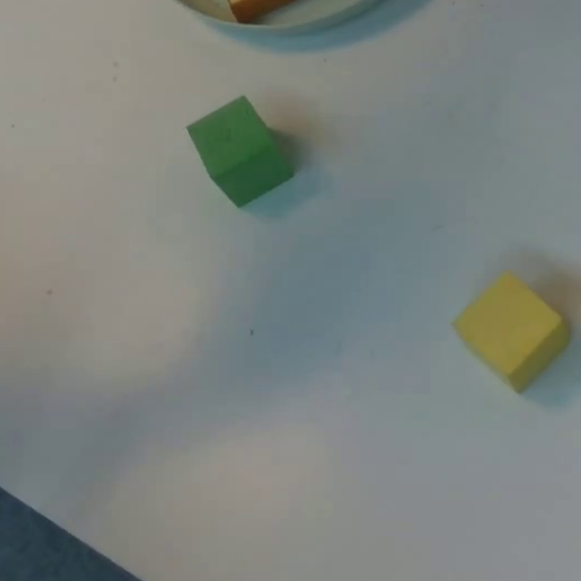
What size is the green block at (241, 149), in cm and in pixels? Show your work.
Actual size: about 4.9 cm
Endpoints: (218, 109), (267, 193)
Apparent size = sqrt((267 - 218)^2 + (193 - 109)^2) = 97 px
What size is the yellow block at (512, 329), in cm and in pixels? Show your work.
Actual size: about 4.5 cm
Endpoints: (477, 296), (549, 365)
Apparent size = sqrt((549 - 477)^2 + (365 - 296)^2) = 100 px
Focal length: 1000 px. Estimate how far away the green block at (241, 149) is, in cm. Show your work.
Depth = focal length * actual size / apparent size = 1000 * 4.9 / 97 = 50.5 cm
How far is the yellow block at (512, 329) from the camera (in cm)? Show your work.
Depth = focal length * actual size / apparent size = 1000 * 4.5 / 100 = 45.0 cm
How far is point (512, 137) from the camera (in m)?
0.50
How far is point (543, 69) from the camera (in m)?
0.51
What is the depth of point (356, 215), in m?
0.51
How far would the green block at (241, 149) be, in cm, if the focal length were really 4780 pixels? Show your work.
Depth = focal length * actual size / apparent size = 4780 * 4.9 / 97 = 241.5 cm
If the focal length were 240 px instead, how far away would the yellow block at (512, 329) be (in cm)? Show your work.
Depth = focal length * actual size / apparent size = 240 * 4.5 / 100 = 10.8 cm
